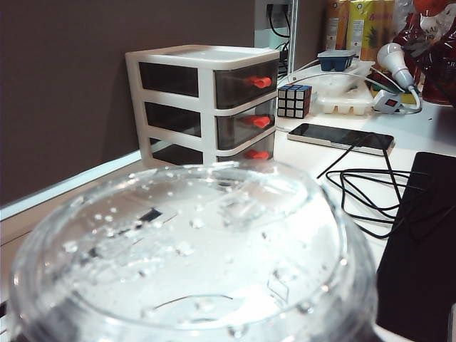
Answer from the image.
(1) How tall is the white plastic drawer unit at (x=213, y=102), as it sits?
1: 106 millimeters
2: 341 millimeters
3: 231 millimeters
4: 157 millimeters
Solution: 4: 157 millimeters
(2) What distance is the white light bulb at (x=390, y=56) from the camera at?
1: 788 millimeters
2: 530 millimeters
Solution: 1: 788 millimeters
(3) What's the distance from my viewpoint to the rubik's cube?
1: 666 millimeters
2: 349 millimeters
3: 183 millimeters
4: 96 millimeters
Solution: 1: 666 millimeters
